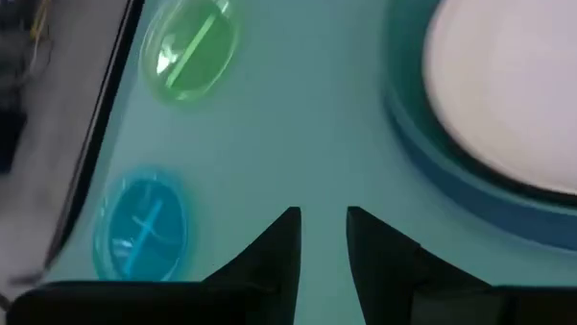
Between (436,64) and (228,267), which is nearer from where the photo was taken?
(228,267)

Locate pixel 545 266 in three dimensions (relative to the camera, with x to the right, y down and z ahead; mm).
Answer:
(178, 72, 209)

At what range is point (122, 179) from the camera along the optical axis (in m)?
0.41

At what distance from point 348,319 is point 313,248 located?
0.215 ft

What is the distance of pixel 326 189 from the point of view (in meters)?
0.29

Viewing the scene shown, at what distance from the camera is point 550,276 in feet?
0.68

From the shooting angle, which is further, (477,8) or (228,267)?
(477,8)

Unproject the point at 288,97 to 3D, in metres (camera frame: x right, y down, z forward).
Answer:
(0.000, -0.066, 0.320)

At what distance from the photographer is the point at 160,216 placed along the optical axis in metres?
0.37

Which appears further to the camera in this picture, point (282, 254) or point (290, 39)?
point (290, 39)

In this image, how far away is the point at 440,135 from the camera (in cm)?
22.2

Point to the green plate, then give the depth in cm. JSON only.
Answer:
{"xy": [191, 47], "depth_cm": 39.0}

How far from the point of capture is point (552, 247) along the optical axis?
200 millimetres

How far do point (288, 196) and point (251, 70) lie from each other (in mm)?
148

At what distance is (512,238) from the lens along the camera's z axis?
0.720ft

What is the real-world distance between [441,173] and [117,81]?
17.15 inches

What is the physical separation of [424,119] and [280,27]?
193mm

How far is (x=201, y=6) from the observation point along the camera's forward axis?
394 mm
